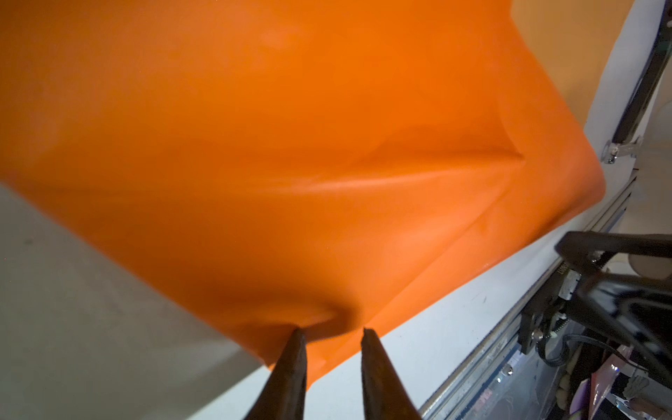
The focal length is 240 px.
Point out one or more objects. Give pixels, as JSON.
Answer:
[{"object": "orange paper", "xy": [291, 163]}]

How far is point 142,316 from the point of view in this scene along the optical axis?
0.07 m

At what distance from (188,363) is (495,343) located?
277mm

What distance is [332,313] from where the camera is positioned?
0.327ft

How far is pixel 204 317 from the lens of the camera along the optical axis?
7.5cm

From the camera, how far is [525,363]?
0.31 metres

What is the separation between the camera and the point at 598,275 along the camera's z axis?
0.379ft

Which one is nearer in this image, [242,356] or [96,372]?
[96,372]

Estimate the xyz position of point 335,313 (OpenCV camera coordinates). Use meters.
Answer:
(0.000, 0.042, 0.101)

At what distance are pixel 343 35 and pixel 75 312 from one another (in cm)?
9.5

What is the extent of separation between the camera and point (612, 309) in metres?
0.12

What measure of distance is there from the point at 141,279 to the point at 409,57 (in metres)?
0.09

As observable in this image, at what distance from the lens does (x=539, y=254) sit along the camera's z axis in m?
0.24

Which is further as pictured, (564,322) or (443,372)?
(564,322)

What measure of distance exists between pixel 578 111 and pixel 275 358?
0.865ft

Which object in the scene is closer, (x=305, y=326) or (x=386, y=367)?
(x=386, y=367)

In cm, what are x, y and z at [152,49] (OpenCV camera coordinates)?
(-3.7, -3.0, 4.7)

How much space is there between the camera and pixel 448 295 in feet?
0.53
